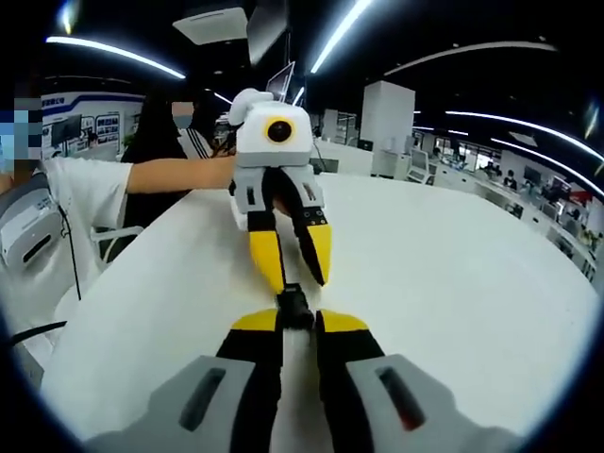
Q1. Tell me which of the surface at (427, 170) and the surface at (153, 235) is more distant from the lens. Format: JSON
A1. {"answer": "surface at (427, 170)"}

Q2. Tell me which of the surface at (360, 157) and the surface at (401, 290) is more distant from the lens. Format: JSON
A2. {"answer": "surface at (360, 157)"}

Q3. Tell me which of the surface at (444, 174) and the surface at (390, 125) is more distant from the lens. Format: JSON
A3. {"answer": "surface at (390, 125)"}

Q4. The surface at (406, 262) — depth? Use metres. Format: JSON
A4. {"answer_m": 0.19}

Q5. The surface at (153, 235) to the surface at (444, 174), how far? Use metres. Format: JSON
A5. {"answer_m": 3.18}

